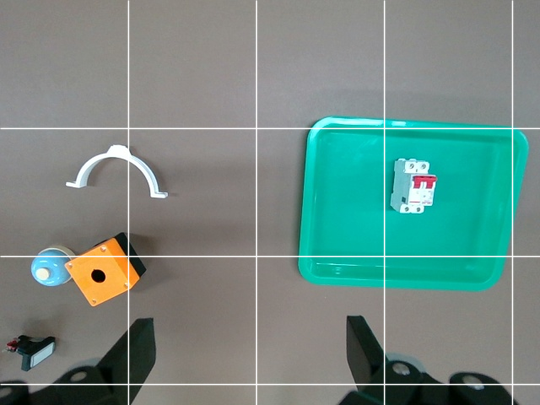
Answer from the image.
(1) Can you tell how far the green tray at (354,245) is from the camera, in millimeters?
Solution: 540
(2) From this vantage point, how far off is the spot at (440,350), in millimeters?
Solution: 585
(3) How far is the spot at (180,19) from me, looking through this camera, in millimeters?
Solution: 464
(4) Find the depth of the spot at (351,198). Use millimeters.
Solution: 524
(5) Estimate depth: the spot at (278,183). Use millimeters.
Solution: 518
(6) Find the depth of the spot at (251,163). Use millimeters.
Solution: 510
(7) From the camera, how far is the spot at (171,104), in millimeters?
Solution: 489
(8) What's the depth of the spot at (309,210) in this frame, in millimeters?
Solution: 503
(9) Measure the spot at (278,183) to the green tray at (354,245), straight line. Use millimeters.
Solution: 163
